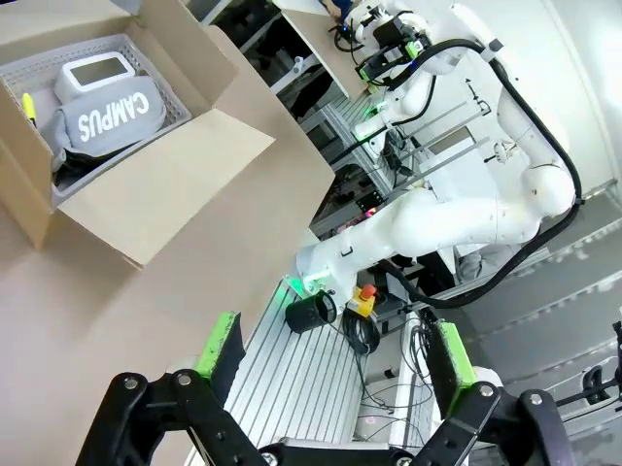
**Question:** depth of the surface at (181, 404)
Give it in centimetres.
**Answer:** Around 9.1 centimetres.

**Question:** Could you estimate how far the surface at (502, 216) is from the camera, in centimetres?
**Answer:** I'd estimate 55.4 centimetres.

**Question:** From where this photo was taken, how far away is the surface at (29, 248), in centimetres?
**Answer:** Close to 36.6 centimetres.

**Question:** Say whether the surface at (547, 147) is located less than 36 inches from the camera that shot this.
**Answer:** Yes

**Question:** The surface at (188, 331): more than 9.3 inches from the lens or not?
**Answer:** Yes

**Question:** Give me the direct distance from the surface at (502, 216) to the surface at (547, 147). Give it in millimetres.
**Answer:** Just about 150 millimetres.

